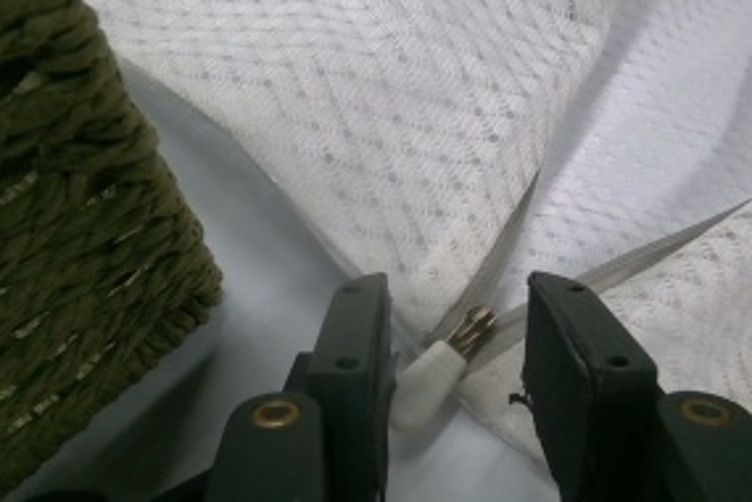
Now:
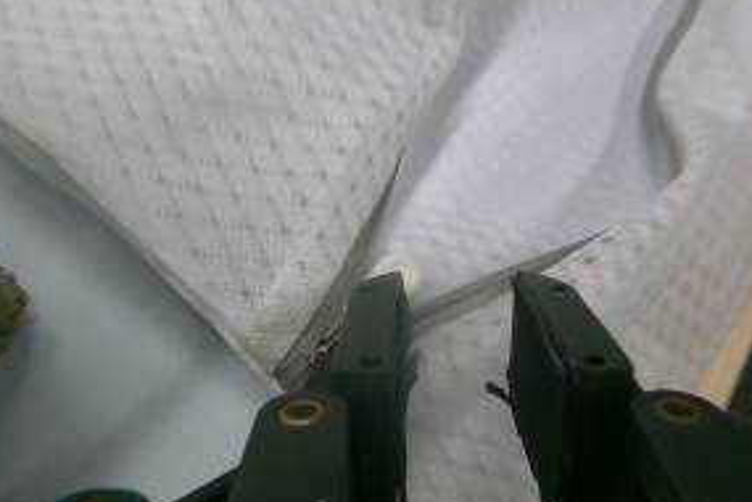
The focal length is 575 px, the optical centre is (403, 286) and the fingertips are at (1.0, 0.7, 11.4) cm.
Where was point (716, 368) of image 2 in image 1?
out of view
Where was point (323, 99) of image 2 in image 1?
[476, 87]
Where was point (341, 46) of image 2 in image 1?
[493, 37]
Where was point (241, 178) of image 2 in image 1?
[399, 159]
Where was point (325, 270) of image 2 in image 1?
[476, 250]
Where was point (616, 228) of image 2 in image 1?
[748, 205]
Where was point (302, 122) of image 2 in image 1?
[456, 109]
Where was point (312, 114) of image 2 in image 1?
[466, 102]
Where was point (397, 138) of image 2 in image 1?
[543, 127]
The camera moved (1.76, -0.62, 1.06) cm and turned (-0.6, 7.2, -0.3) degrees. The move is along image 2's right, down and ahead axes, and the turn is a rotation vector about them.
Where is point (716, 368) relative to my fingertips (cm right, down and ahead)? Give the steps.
Same point in image 1: out of view, so can't triangulate
Estimated depth ≈ 16.2 cm
Right of the camera = (x − centre x) × depth ÷ focal length = (716 − 403) × 16.2 ÷ 575 = 8.8 cm
Down from the camera = (y − centre y) × depth ÷ focal length = (368 − 286) × 16.2 ÷ 575 = 2.3 cm
Offset = (right, down, depth) − fingertips = (8.8, 2.3, 16.2) − (1.0, 0.7, 11.4) = (7.8, 1.6, 4.8) cm
Would the fingertips close on that exact spot? no
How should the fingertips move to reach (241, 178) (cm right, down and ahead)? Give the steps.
Same point in image 1: (399, 159)
Lens distortion: small
With the camera's turn undone = (399, 159) rotated by (0.6, -7.2, 0.3) degrees = (327, 151)
Shift in x = 327 − 241 = 86 px
Pixels from centre = 327 − 403 = -76 px
Depth = (focal length × move right − pixels from centre × move ahead) ÷ shift = (575 × 1.76 − (-76) × 1.06) ÷ 86 = (1012 − (-80.56)) ÷ 86 = 1092.56 ÷ 86 = 12.7 cm
Right of the camera = (x − centre x) × depth ÷ focal length = (241 − 403) × 12.7 ÷ 575 = -3.6 cm
Down from the camera = (y − centre y) × depth ÷ focal length = (178 − 286) × 12.7 ÷ 575 = -2.4 cm
Offset = (right, down, depth) − fingertips = (-3.6, -2.4, 12.7) − (1.0, 0.7, 11.4) = (-4.6, -3.1, 1.3) cm
Would the fingertips close on that exact spot? no
